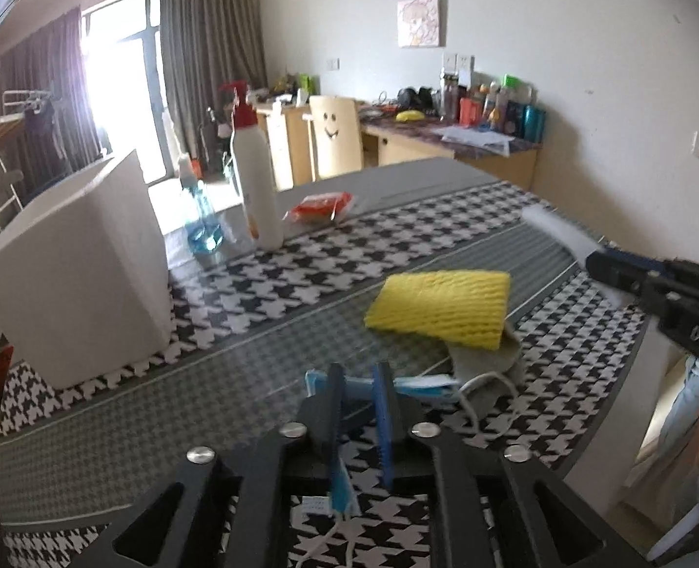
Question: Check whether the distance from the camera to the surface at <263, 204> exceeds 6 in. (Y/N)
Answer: Y.

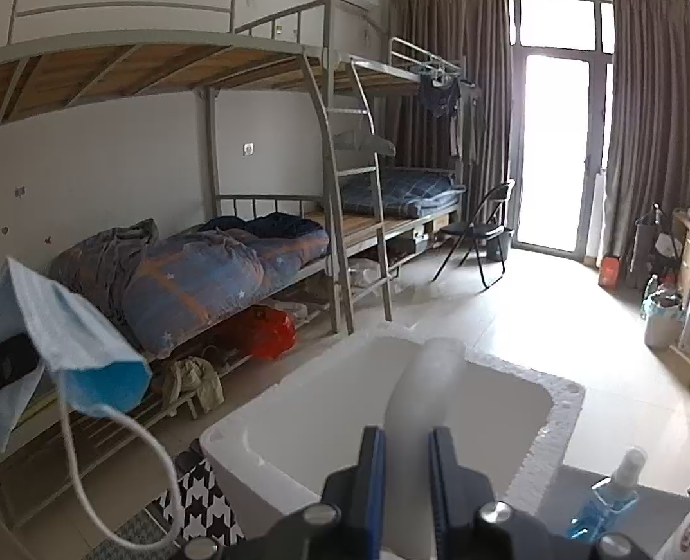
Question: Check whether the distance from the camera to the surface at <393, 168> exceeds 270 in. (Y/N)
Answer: N.

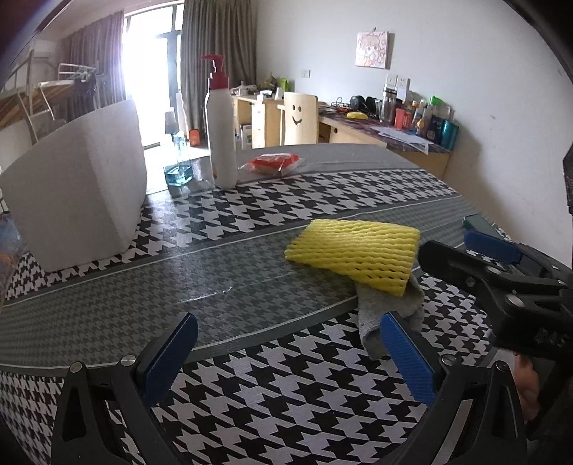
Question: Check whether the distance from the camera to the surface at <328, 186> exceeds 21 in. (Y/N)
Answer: N.

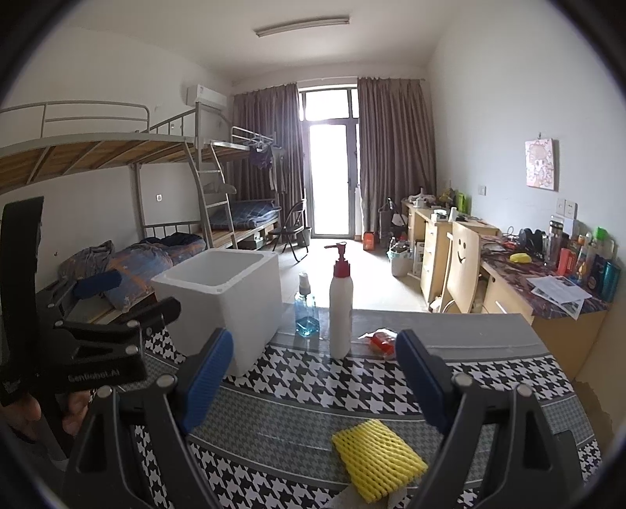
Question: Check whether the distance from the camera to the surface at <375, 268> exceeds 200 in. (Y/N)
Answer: N.

